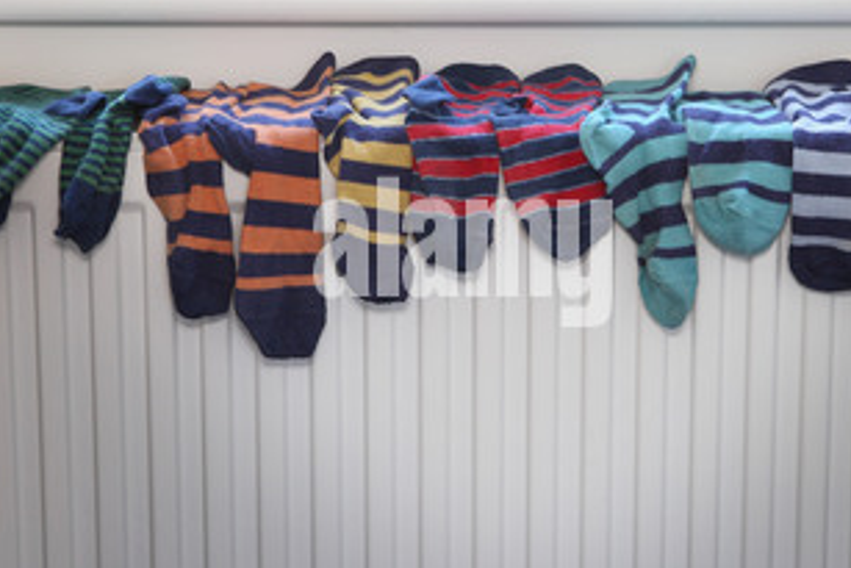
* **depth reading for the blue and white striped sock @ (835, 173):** 1.55m
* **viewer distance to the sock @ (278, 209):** 1.57m
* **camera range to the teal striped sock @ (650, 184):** 1.55m
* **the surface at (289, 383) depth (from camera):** 1.60m
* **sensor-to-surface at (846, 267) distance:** 1.56m
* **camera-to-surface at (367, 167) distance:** 1.57m
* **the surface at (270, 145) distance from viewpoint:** 1.56m
